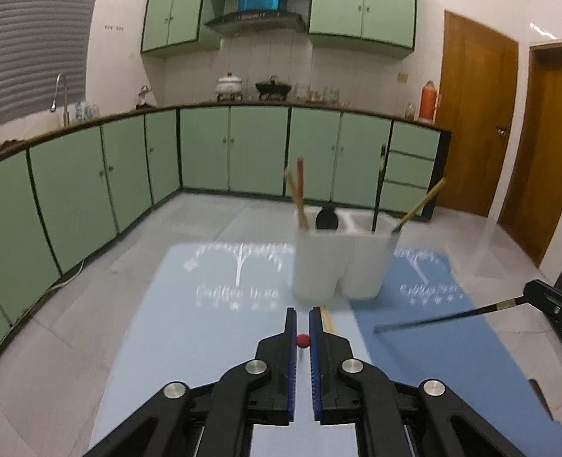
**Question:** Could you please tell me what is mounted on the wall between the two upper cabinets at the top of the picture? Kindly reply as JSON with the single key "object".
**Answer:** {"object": "range hood"}

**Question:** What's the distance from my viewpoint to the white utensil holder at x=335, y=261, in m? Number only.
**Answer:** 0.36

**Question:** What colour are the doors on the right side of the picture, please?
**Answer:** The doors are brown.

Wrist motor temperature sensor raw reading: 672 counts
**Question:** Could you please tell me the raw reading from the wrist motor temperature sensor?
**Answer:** 672 counts

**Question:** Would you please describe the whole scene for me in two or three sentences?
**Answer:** The photo shows a kitchen-like setting with green cabinets along the back and left, a counter with pots on it, and wooden doors at the right. In the middle, a white holder with several utensils in it stands on a blue surface with pale markings. Dark gripper jaws reach in from the bottom edge, and another dark tool pokes in from the right.

